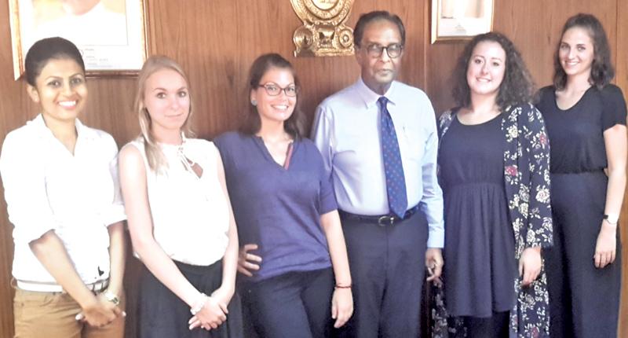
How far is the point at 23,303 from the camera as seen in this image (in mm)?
1732

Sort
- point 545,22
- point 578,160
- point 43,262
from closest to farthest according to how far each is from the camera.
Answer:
1. point 43,262
2. point 578,160
3. point 545,22

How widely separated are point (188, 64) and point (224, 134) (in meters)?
0.36

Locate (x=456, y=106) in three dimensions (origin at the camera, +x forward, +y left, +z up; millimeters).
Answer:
(2561, -591, 259)

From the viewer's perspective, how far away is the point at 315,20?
2.49 m

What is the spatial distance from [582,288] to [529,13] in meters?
1.32

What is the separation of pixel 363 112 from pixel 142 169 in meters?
0.86

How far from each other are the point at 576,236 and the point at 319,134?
44.6 inches

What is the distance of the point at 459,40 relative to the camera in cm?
285

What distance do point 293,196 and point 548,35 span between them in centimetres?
172

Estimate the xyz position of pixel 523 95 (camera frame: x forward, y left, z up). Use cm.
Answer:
(234, -79, 28)

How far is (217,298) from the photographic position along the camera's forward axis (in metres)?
1.88

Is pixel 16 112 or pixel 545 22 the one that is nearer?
pixel 16 112

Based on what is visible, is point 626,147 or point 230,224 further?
point 626,147

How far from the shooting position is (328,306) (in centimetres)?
213

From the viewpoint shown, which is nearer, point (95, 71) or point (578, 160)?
point (95, 71)

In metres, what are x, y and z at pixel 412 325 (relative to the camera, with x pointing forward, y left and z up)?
(2.26, -0.36, -0.57)

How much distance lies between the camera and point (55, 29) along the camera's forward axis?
6.55 feet

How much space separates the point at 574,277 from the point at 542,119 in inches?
26.9

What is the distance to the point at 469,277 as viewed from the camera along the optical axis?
2.36m

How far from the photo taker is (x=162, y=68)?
188cm

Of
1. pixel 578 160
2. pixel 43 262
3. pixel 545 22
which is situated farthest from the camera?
pixel 545 22

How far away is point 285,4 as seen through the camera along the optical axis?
2436mm
